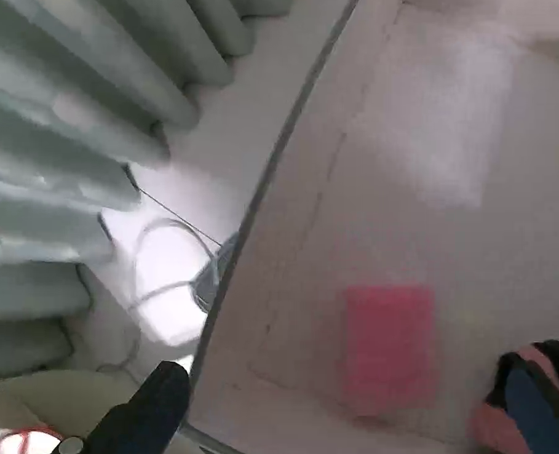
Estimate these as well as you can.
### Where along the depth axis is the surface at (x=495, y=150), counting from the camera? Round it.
approx. 20 cm

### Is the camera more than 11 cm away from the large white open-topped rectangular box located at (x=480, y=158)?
yep

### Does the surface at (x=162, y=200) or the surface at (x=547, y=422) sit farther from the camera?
the surface at (x=162, y=200)

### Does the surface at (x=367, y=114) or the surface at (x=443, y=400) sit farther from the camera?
the surface at (x=367, y=114)

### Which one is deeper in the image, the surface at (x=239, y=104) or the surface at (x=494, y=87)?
the surface at (x=239, y=104)

